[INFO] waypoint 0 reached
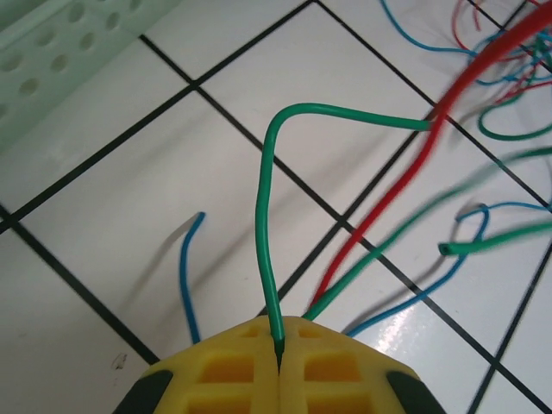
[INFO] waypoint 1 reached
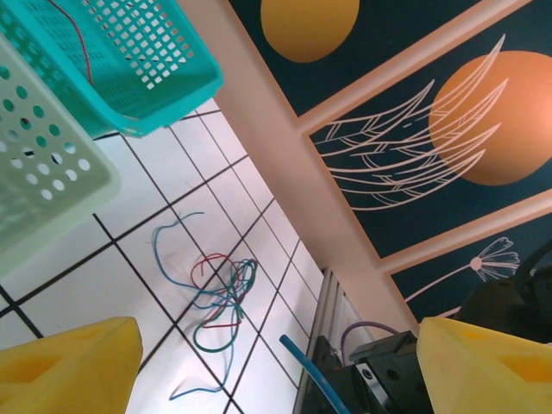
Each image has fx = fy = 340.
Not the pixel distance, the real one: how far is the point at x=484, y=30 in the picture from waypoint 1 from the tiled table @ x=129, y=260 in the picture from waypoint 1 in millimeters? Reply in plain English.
The distance is about 637 mm.
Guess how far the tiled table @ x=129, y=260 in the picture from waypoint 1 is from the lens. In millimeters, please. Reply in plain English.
324 mm or so.
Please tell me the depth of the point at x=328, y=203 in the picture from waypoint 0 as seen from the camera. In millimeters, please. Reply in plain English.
I'd estimate 167 mm.
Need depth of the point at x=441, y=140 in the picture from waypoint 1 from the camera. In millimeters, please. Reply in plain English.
Its depth is about 631 mm.
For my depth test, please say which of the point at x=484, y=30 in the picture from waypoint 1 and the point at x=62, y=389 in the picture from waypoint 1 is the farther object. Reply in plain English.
The point at x=484, y=30 in the picture from waypoint 1 sits farther back.
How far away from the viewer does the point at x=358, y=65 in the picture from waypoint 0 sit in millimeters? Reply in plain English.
Depth: 198 mm.
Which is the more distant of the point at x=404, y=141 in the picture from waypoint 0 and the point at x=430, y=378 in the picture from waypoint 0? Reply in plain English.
The point at x=404, y=141 in the picture from waypoint 0, by depth.
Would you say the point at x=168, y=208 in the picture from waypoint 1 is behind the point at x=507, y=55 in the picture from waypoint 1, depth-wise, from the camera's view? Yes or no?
No
